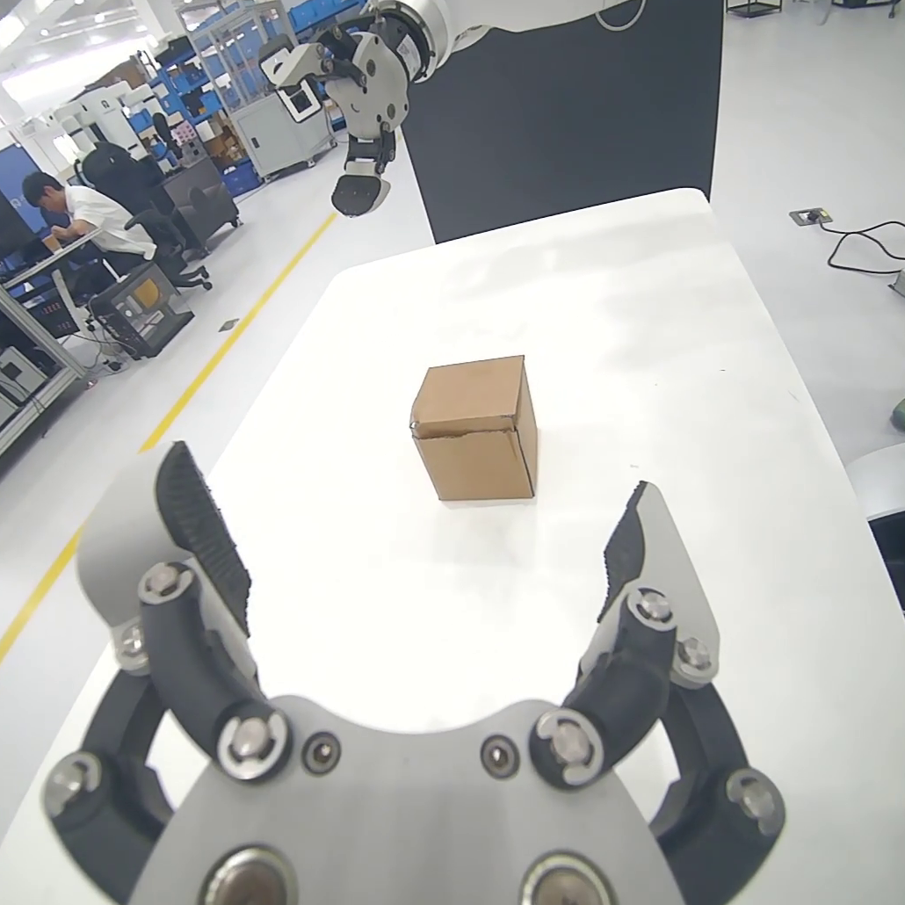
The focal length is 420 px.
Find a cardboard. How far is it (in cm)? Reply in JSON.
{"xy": [473, 425], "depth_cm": 29.3}
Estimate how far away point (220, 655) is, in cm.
7.3
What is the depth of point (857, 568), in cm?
22.1
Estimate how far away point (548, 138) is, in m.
1.009
